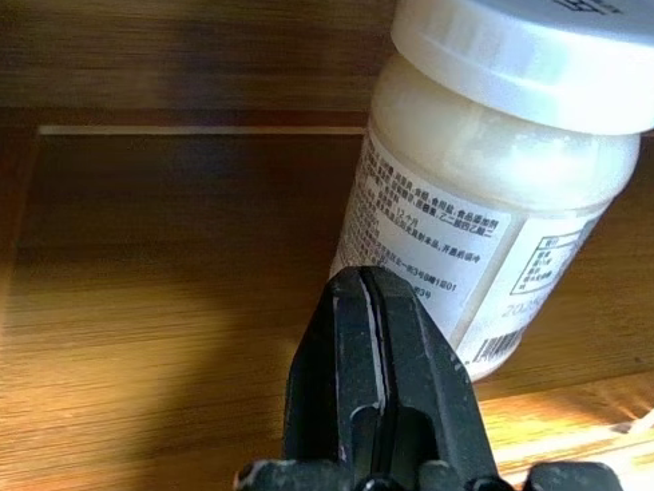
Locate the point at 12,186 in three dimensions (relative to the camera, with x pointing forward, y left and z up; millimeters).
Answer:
(206, 124, 23)

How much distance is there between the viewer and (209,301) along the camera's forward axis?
170 millimetres

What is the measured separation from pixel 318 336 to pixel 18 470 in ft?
0.293

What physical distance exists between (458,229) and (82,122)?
7.95 inches

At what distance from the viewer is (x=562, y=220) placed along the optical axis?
108 mm

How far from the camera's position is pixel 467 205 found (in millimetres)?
107

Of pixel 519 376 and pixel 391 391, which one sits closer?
pixel 391 391

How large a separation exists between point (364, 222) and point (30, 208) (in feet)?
0.459

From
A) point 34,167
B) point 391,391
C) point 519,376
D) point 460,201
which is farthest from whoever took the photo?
point 34,167

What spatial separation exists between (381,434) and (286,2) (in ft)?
0.717

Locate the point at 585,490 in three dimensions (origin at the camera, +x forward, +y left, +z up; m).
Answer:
(0.060, -0.030, -0.029)

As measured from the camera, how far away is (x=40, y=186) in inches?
8.21

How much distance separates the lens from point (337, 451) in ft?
0.211

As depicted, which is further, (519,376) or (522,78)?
(519,376)

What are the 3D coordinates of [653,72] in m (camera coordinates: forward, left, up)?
(0.090, -0.056, 0.030)

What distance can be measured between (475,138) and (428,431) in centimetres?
5.7

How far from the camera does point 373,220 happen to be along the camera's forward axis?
0.124 meters

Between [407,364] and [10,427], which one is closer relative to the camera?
[407,364]

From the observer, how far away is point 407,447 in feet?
0.231

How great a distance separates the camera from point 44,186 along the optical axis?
0.685ft

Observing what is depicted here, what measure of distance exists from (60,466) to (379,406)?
0.093m

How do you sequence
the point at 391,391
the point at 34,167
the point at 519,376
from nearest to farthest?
the point at 391,391 → the point at 519,376 → the point at 34,167

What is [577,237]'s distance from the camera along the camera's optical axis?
0.116 meters
